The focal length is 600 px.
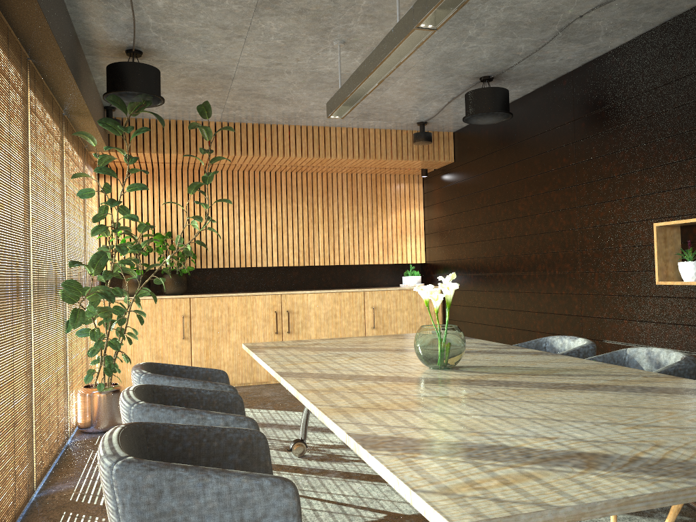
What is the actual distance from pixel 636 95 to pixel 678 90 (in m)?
0.46

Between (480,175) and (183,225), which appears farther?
(183,225)

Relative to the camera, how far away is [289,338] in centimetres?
845

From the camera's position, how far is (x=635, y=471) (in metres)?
1.61

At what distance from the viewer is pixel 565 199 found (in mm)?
6261

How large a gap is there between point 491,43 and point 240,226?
4778 millimetres

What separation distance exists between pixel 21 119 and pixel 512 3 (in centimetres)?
361

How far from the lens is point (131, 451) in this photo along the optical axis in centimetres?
220

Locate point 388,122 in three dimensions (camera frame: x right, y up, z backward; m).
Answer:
(0.54, 1.84, -8.03)

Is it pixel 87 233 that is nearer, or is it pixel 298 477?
pixel 298 477

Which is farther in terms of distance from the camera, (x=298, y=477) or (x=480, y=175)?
(x=480, y=175)

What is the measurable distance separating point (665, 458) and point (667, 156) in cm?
396

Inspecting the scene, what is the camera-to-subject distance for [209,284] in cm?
894

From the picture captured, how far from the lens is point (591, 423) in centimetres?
212

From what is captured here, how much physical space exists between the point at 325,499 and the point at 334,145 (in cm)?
522

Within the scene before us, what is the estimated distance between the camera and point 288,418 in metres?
6.29

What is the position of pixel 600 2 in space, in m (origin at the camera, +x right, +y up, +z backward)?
(1.92, 1.97, -4.58)

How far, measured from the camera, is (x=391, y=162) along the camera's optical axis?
859 centimetres

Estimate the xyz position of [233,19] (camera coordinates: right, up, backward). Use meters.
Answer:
(-0.89, 1.88, -4.70)

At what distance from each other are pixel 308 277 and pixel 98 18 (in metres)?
5.36

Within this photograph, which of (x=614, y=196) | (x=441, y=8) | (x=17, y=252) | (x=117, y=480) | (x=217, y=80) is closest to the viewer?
(x=117, y=480)

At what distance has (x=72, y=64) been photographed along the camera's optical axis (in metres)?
4.63

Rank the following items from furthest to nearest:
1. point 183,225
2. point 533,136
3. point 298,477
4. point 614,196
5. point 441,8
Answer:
1. point 183,225
2. point 533,136
3. point 614,196
4. point 298,477
5. point 441,8
